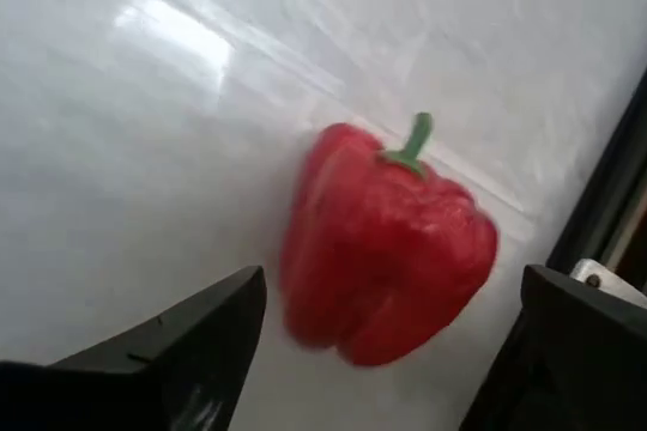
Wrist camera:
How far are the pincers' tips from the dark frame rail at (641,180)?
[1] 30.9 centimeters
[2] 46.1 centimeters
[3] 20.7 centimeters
3

